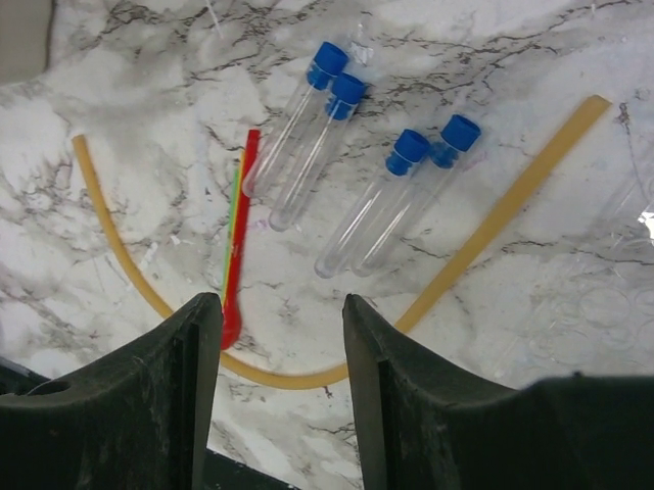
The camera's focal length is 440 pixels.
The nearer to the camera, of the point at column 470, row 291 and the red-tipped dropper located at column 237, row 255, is the point at column 470, row 291.
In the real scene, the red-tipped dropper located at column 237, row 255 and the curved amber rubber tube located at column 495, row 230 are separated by 137 millimeters, point to point.
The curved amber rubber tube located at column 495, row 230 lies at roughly 188 millimeters from the camera.
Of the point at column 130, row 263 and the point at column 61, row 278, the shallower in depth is the point at column 130, row 263.
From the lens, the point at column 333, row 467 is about 282 millimeters away.
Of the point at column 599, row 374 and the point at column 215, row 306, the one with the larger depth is the point at column 599, row 374.
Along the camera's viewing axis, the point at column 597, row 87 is 157 millimeters out.
